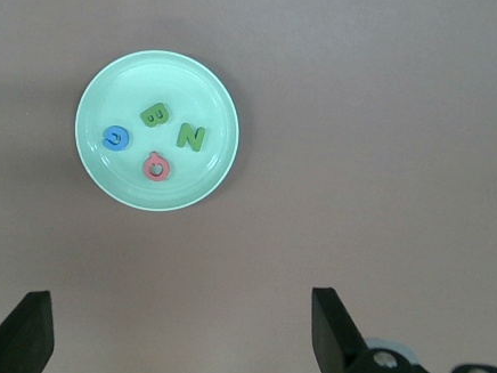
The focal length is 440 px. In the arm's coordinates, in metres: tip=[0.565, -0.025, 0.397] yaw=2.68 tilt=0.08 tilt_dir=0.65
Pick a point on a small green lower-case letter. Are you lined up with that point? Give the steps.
Small green lower-case letter: pixel (187, 135)
Where the gripper would land: (210, 125)
Error right in the image ~ -0.029 m
Error up in the image ~ -0.011 m
Image right, in the arm's axes = (cos(yaw), sin(yaw)) = (cos(2.68), sin(2.68)) = (-0.895, 0.445)
Image up, in the arm's axes = (-sin(yaw), cos(yaw)) = (-0.445, -0.895)
Move = error right * image right + error up * image up = -0.029 * (-0.895, 0.445) + (-0.011) * (-0.445, -0.895) = (0.031, -0.003) m
New position = tip + move = (0.565, -0.025) + (0.031, -0.003) = (0.596, -0.028) m
Length of the move = sqrt(0.031**2 + (-0.003)**2) = 0.031 m
Lined up (within 0.02 m)? 0.031 >= 0.02, so no
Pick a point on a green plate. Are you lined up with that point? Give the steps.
Green plate: pixel (174, 108)
Where the gripper would land: (210, 125)
Error right in the image ~ -0.044 m
Error up in the image ~ 0.022 m
Image right, in the arm's axes = (cos(yaw), sin(yaw)) = (cos(2.68), sin(2.68)) = (-0.895, 0.445)
Image up, in the arm's axes = (-sin(yaw), cos(yaw)) = (-0.445, -0.895)
Move = error right * image right + error up * image up = -0.044 * (-0.895, 0.445) + 0.022 * (-0.445, -0.895) = (0.030, -0.039) m
New position = tip + move = (0.565, -0.025) + (0.030, -0.039) = (0.595, -0.064) m
Length of the move = sqrt(0.030**2 + (-0.039)**2) = 0.049 m
Lined up (within 0.02 m)? 0.049 >= 0.02, so no
